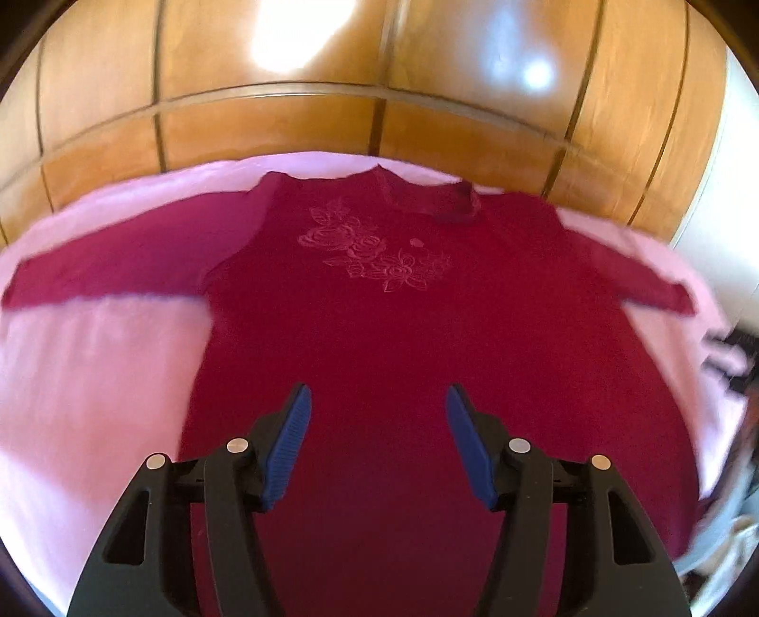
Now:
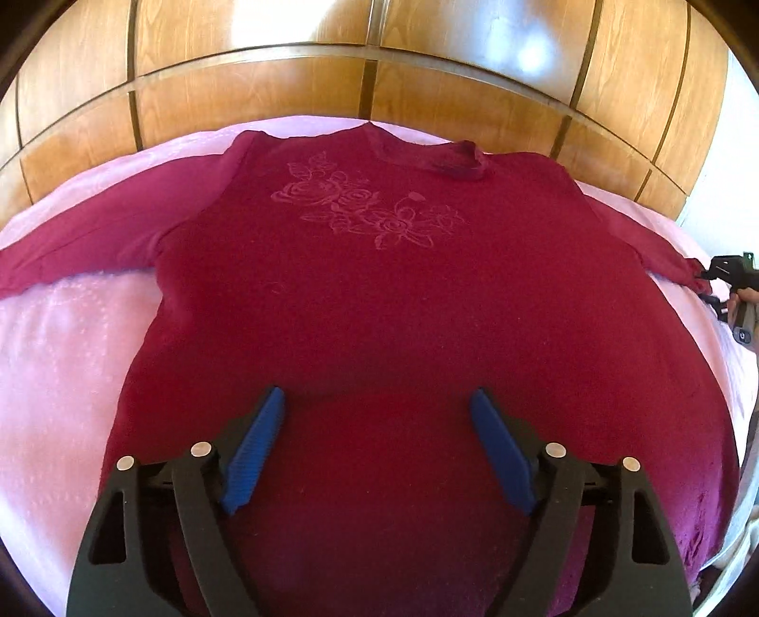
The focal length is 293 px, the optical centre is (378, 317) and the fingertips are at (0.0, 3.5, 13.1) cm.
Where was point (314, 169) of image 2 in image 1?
[332, 215]
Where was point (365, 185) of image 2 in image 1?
[374, 232]
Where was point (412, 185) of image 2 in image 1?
[414, 231]
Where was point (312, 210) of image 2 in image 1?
[332, 254]
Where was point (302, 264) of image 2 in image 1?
[326, 302]
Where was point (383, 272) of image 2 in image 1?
[389, 312]
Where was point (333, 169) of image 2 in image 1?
[348, 215]
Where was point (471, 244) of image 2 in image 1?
[463, 286]
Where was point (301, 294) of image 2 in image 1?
[325, 329]
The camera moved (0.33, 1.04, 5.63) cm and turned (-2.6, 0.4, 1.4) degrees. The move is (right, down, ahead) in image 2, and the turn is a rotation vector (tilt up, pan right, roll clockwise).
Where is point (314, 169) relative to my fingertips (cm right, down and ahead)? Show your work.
Same point in image 1: (332, 215)
Lens distortion: too large to triangulate
Depth by eye ≈ 21.8 cm
Right of the camera ≈ -5.3 cm
Down from the camera ≈ -12.3 cm
Offset = (right, down, depth) − fingertips = (-5.3, -12.3, 21.8) − (0.0, 3.5, 13.1) = (-5.3, -15.8, 8.7) cm
Would the fingertips close on that exact spot? no
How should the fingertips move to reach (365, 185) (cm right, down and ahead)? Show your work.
Same point in image 1: (374, 232)
Lens distortion: too large to triangulate
Depth by eye ≈ 21.0 cm
Right of the camera ≈ -1.0 cm
Down from the camera ≈ -10.2 cm
Offset = (right, down, depth) − fingertips = (-1.0, -10.2, 21.0) − (0.0, 3.5, 13.1) = (-1.0, -13.7, 7.9) cm
Would the fingertips close on that exact spot? no
